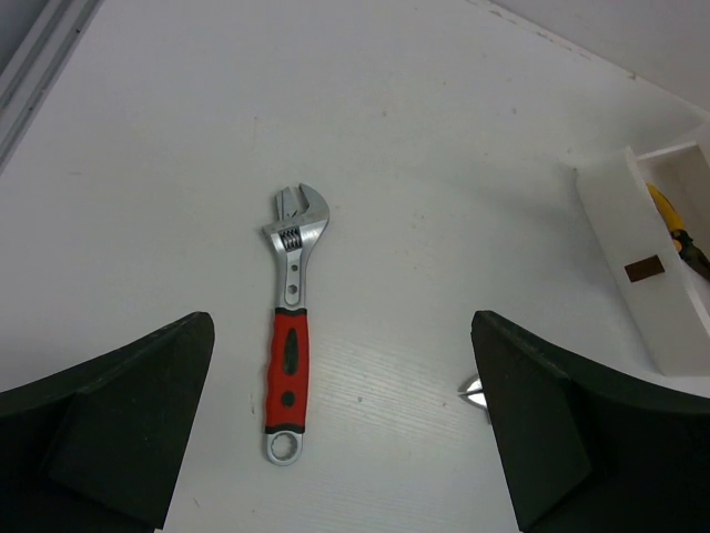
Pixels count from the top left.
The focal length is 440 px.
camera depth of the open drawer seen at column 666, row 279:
0.467 meters
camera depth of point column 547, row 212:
0.519 meters
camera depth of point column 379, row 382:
0.406 meters
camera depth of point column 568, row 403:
0.082 meters
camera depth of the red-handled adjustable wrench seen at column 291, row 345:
0.378 meters
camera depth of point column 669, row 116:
0.637 meters
